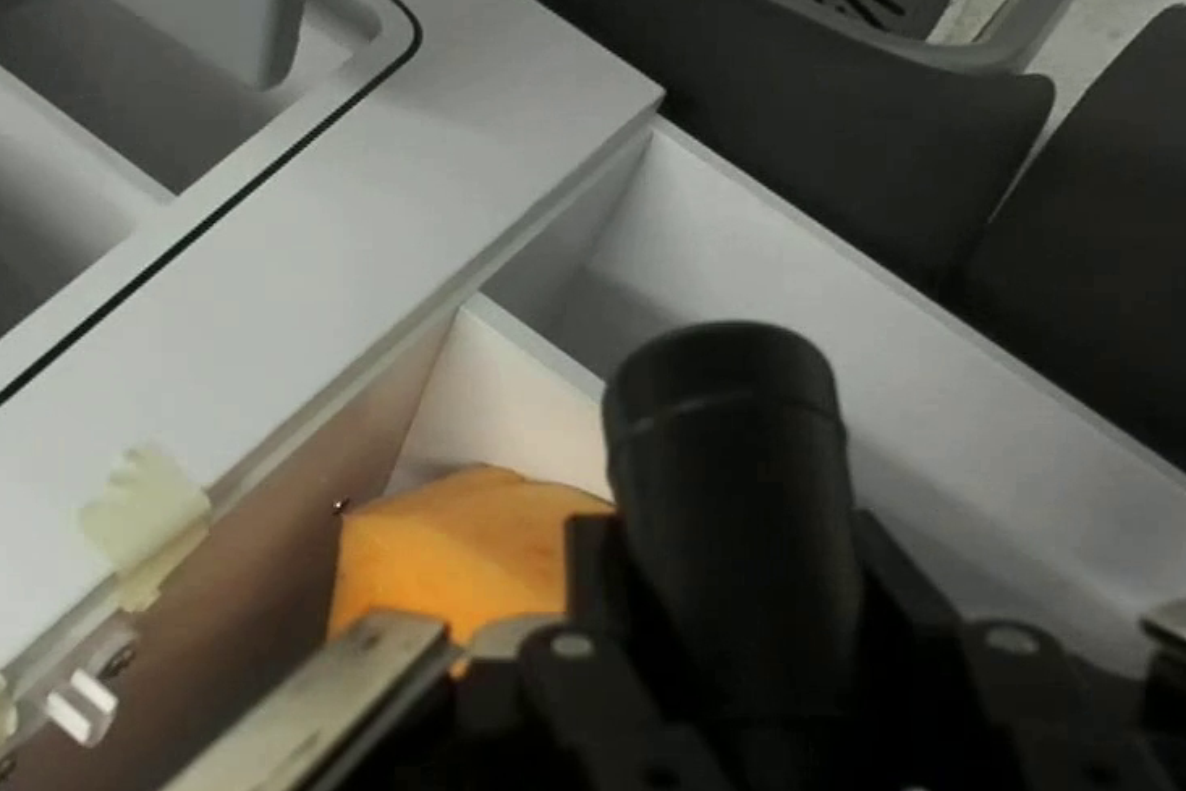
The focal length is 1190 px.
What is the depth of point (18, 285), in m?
0.36
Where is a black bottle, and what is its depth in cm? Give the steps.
Pixel: (730, 455)
Endpoints: (625, 535), (853, 511)
Size in the image = √((853 - 625)² + (535 - 511)²) = 229 px
Real size ≈ 2.8 cm
Distance from the camera = focal length · real size / size in the image = 1190 · 2.8 / 229 = 14.6 cm
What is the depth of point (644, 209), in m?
0.40
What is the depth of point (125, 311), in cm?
26.3
